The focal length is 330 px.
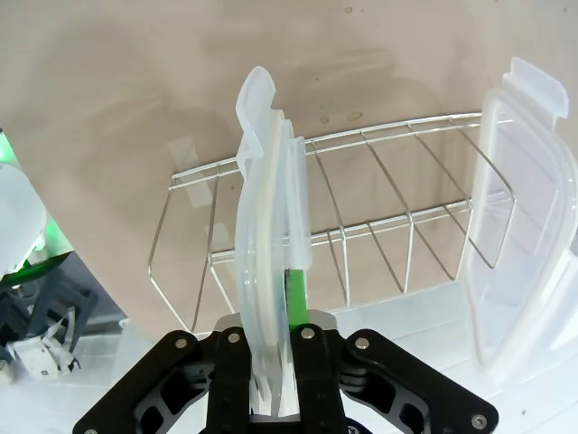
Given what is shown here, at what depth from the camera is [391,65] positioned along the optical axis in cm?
20.5

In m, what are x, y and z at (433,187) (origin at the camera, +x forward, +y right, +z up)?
(0.269, 0.124, 0.031)

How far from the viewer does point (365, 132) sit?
237 millimetres

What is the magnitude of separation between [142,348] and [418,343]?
4.803 ft

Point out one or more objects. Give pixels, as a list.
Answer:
- wire rack (361,212)
- clear plastic lid (260,218)

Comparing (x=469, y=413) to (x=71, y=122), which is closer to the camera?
(x=469, y=413)

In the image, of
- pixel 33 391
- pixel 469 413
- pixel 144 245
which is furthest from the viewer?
pixel 33 391

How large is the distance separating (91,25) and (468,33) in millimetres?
269

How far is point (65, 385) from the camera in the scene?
160.2cm

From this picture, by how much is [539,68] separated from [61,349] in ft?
6.494

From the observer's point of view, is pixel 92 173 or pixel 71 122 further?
pixel 92 173

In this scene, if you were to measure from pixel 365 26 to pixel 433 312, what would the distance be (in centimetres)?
123.9

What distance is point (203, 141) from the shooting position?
9.10 inches

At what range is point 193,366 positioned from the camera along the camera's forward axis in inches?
3.80

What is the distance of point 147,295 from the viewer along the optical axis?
1.079ft

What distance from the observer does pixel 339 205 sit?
274 millimetres

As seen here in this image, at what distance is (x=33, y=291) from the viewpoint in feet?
5.299

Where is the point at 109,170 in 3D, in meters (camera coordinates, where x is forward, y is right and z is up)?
(0.237, -0.149, 0.043)
